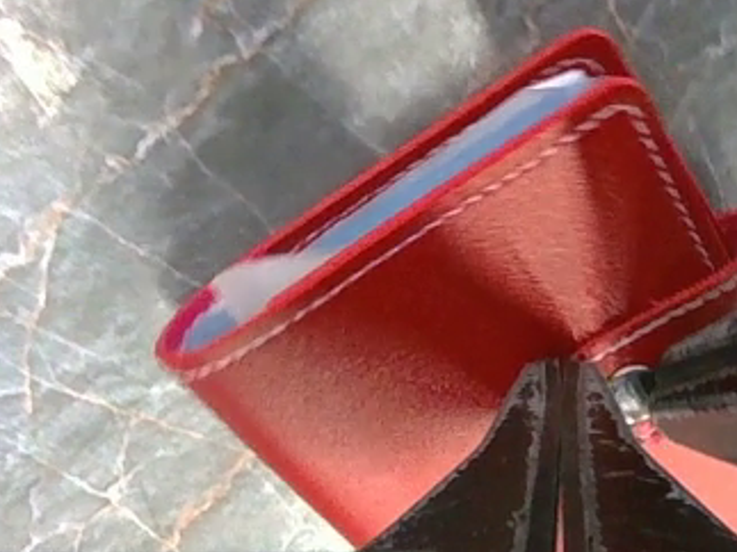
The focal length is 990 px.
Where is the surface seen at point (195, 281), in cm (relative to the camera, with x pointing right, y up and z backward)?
(-2.4, -0.1, -15.1)

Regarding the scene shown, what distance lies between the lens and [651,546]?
0.261ft

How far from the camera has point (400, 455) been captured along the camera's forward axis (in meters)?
0.151

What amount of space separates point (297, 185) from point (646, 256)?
5.1 centimetres

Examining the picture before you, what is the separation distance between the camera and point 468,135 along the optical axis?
5.40 inches

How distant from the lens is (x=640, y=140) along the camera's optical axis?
0.132 metres

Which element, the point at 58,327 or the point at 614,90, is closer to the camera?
the point at 614,90

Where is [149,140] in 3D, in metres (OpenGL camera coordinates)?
(-0.028, 0.018, -0.140)

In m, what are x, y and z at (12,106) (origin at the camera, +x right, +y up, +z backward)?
(-0.044, 0.022, -0.136)

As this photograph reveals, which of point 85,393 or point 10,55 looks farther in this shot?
point 85,393

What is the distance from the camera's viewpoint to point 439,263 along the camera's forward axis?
13.5cm

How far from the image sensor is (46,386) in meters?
0.155

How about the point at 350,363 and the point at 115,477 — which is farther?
the point at 115,477

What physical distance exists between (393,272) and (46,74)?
5.0 centimetres

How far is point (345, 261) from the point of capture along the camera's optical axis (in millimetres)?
134

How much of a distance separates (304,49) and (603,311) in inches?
2.20

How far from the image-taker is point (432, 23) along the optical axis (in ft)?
0.449

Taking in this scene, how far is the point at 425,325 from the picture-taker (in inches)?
5.49

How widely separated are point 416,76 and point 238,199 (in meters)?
0.030

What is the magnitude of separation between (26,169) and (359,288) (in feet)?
0.150
